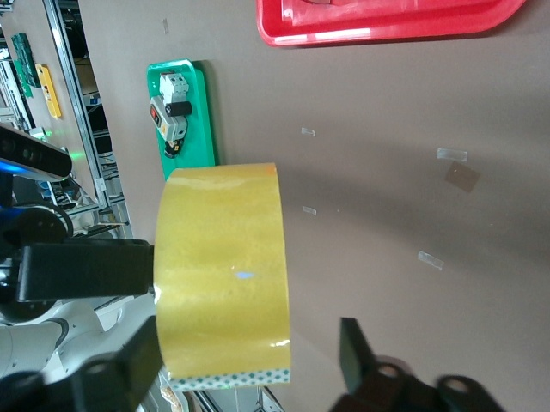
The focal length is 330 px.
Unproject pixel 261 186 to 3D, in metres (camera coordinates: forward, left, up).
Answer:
(0.135, 0.006, 0.008)

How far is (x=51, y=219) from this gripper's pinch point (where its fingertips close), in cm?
14.8

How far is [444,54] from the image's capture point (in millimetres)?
323

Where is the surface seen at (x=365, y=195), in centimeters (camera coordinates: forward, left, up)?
(44.8, -11.9, 1.6)

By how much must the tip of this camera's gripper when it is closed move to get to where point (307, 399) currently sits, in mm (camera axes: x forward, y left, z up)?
(570, -78, -368)

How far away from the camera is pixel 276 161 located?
0.574 metres

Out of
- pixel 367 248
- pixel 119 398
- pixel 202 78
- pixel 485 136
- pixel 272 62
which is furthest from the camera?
pixel 202 78

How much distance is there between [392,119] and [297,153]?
0.174m

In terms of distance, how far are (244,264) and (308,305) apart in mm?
537

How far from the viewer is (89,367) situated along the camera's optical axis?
0.111 metres

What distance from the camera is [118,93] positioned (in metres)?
1.130

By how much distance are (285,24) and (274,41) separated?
27 millimetres

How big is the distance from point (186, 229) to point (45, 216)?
0.138 metres

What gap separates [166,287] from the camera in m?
0.117

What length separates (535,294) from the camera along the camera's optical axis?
323 millimetres

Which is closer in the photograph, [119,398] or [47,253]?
[119,398]

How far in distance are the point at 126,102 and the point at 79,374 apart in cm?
114.3

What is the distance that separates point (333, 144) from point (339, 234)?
5.43 inches

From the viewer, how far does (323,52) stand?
1.417ft

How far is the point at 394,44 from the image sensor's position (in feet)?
1.171

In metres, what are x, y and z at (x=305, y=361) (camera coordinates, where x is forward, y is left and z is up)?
(0.693, -0.059, -0.323)

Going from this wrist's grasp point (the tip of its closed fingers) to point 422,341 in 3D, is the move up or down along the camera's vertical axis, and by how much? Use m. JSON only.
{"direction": "down", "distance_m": 0.121}

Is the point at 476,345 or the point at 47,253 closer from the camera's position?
the point at 47,253

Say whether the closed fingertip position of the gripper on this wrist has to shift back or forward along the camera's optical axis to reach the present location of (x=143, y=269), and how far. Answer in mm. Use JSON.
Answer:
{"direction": "forward", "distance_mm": 23}

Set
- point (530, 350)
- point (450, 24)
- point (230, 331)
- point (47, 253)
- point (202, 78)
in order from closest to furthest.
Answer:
point (230, 331) < point (47, 253) < point (450, 24) < point (530, 350) < point (202, 78)

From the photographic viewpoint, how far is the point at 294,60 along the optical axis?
1.555 ft

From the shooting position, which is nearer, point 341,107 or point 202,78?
point 341,107
